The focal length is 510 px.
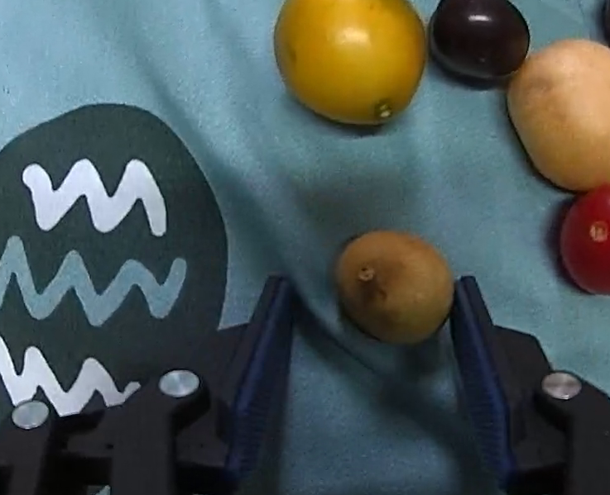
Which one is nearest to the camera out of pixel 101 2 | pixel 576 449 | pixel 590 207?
pixel 576 449

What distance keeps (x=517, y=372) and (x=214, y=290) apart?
0.074 metres

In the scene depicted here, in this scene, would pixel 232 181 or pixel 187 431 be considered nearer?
pixel 187 431

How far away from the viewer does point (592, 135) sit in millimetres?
114

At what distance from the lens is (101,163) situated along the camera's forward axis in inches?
5.09

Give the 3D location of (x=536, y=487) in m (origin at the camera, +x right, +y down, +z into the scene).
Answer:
(0.033, 0.038, 0.066)

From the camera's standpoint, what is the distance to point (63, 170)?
12.8 centimetres

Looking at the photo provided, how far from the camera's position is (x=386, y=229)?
5.12 inches

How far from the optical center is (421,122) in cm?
13.7

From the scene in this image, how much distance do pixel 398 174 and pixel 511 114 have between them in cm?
3.8

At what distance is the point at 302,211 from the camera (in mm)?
130

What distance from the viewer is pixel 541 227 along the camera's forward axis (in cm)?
13.3

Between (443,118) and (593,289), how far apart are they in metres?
0.064

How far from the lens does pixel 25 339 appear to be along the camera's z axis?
0.401ft

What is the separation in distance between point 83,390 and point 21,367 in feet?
0.064

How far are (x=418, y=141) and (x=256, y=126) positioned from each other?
4.4cm

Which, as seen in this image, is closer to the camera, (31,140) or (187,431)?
(187,431)

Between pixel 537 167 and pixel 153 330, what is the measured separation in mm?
112

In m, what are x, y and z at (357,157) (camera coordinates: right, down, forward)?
(0.014, -0.024, 0.133)

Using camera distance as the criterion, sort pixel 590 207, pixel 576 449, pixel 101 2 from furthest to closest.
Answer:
pixel 101 2, pixel 590 207, pixel 576 449

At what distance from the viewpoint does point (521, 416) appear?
0.073 metres

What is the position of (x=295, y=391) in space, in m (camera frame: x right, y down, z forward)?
(-0.003, 0.036, 0.123)

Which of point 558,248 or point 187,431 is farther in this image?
point 558,248
